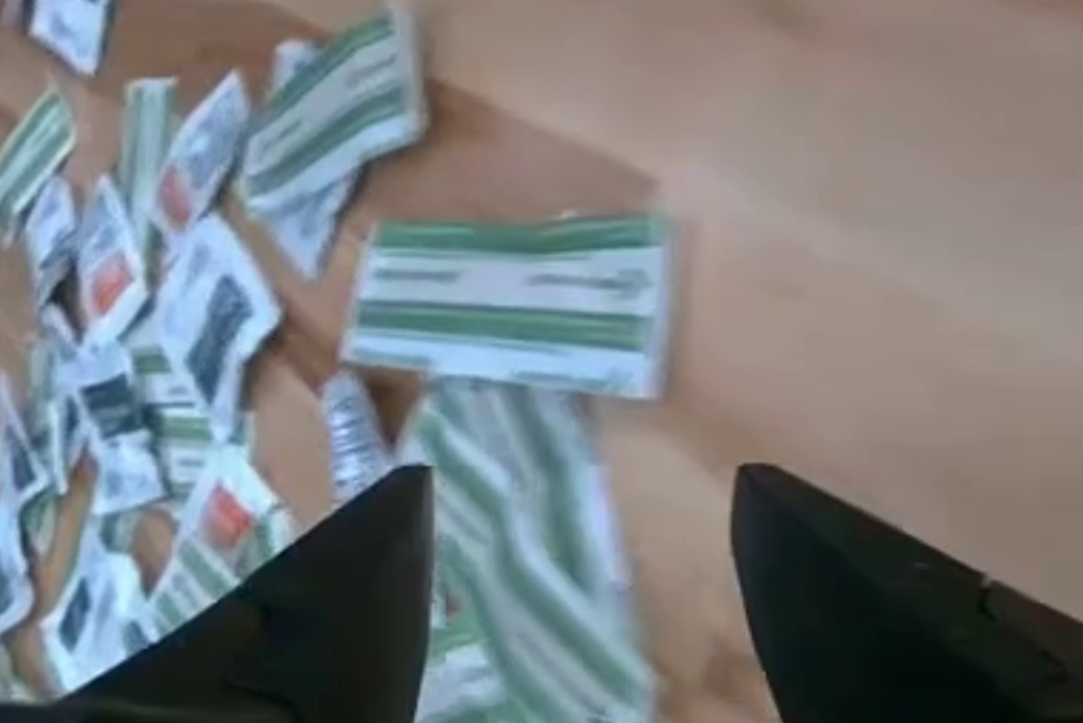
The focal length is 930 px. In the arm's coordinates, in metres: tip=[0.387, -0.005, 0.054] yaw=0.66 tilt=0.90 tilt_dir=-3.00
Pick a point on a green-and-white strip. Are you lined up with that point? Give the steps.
Green-and-white strip: pixel (515, 304)
Going straight down, the gripper lands at: (845, 465)
Error right in the picture: about -0.069 m
Error up in the picture: about 0.030 m
Picture right, in the arm's axes = (cos(yaw), sin(yaw)) = (cos(0.66), sin(0.66)) = (0.790, 0.613)
Picture up, in the arm's axes = (-sin(yaw), cos(yaw)) = (-0.613, 0.790)
Move = error right * picture right + error up * picture up = -0.069 * (0.790, 0.613) + 0.030 * (-0.613, 0.790) = (-0.073, -0.019) m
Target = tip + move = (0.387, -0.005) + (-0.073, -0.019) = (0.314, -0.024) m
Length of the move = sqrt((-0.073)^2 + (-0.019)^2) = 0.075 m
Lined up (within 0.02 m)? 0.075 >= 0.02, so no
